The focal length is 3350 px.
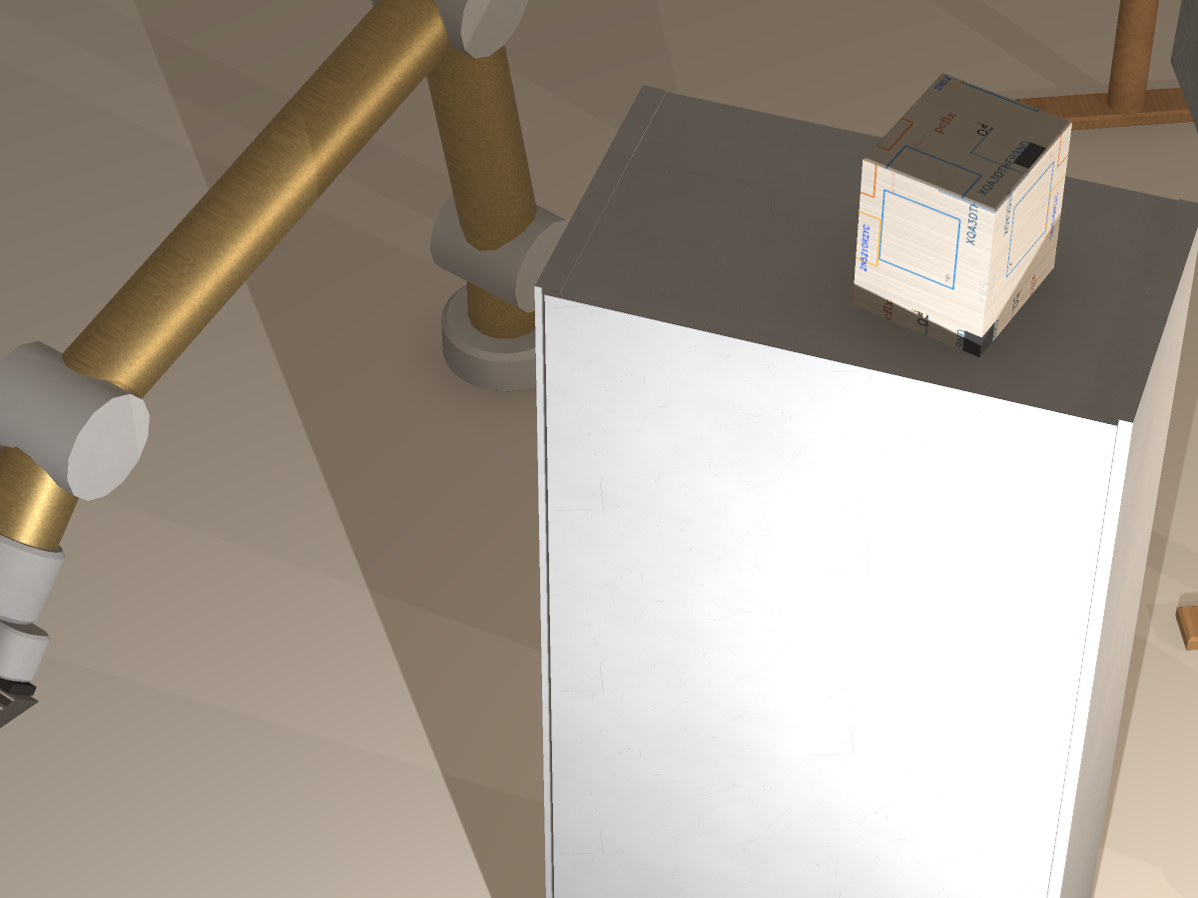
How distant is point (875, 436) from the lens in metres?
1.477

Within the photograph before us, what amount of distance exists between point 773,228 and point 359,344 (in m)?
0.823

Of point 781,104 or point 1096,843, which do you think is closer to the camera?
point 1096,843

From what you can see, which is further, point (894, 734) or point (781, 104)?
point (781, 104)

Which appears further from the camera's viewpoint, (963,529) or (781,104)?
(781,104)

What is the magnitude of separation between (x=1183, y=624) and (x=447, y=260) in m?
0.538

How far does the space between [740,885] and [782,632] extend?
7.84 inches

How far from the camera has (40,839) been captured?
1.992 m

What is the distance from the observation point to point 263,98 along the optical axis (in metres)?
2.498

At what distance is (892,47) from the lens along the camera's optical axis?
2542 millimetres

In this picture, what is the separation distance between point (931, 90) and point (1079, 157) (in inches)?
40.04

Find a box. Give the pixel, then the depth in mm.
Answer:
[959,214], 1409 mm

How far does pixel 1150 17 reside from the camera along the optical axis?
2.406m

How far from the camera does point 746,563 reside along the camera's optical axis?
5.119 ft

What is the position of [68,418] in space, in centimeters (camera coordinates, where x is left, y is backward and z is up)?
(29.8, -187.9, 1.7)

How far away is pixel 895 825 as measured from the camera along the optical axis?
1.653 metres

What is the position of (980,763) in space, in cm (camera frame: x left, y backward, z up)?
(-18.3, -160.1, -15.1)

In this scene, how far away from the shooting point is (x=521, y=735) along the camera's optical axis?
205.0 cm
